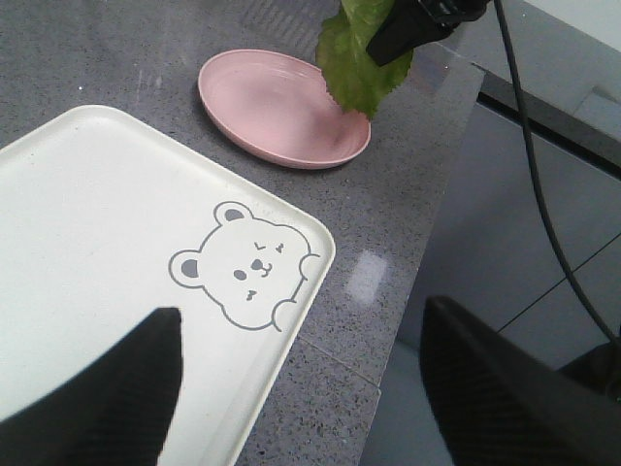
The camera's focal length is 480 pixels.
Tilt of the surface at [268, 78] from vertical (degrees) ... 75°
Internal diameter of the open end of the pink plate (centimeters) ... 18.3 centimetres
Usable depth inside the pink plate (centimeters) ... 2.1 centimetres
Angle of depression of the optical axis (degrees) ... 45°
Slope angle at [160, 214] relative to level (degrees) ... 1°
